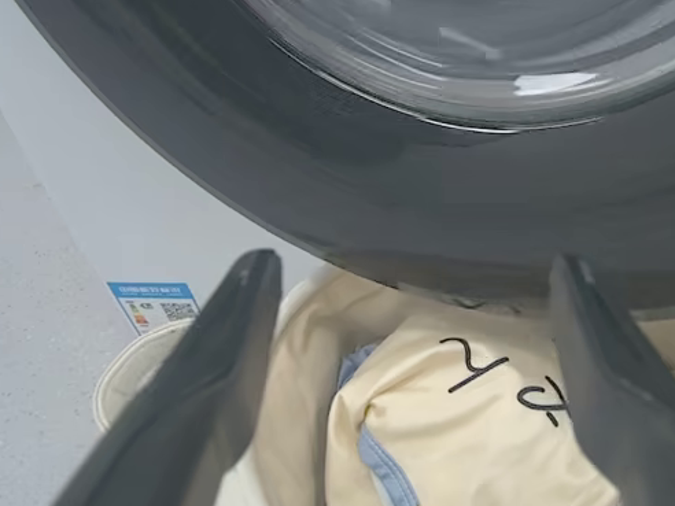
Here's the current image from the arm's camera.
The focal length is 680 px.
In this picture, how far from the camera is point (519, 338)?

About 372 millimeters.

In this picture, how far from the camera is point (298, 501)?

About 380 millimeters.

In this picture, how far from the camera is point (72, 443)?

About 637 millimeters.

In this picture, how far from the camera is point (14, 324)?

About 761 millimeters.

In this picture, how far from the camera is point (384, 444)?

About 373 millimeters.

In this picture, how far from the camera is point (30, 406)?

About 679 millimeters.

